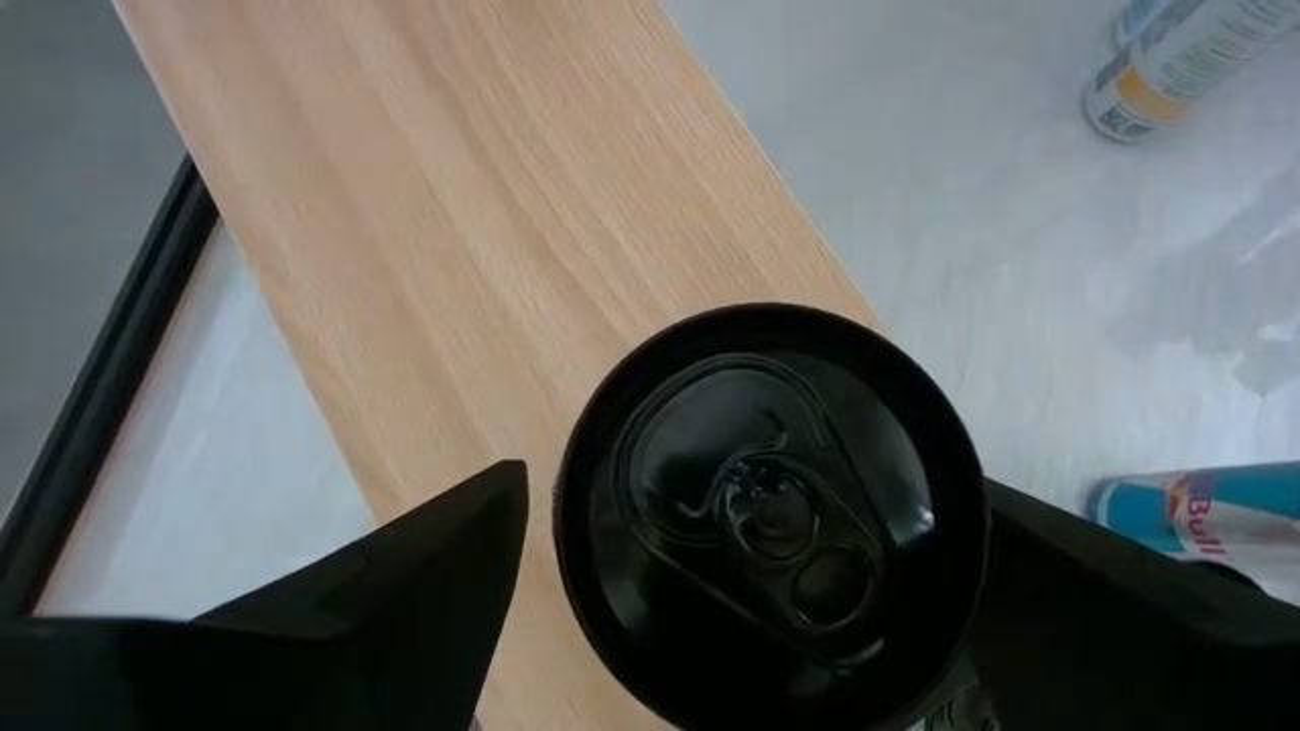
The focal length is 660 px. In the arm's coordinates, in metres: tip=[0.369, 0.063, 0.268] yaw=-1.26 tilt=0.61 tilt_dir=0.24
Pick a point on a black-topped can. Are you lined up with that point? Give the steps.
Black-topped can: at (772, 506)
Spot straight below the gripper: (716, 487)
Gap right in the picture ≈ 0.005 m
Gap up in the picture ≈ -0.004 m
Picture right, in the arm's axes = (cos(yaw), sin(yaw)) = (cos(-1.26), sin(-1.26)) = (0.306, -0.952)
Picture up, in the arm's axes = (-sin(yaw), cos(yaw)) = (0.952, 0.306)
Move = gap right × picture right + gap up × picture up = 0.005 × (0.306, -0.952) + (-0.004) × (0.952, 0.306) = (-0.002, -0.006) m
Goal = tip + move = (0.369, 0.063) + (-0.002, -0.006) = (0.367, 0.057) m
Distance to move = √((-0.002)² + (-0.006)²) = 0.006 m
Lined up (within 0.02 m)? 0.006 < 0.02, so yes
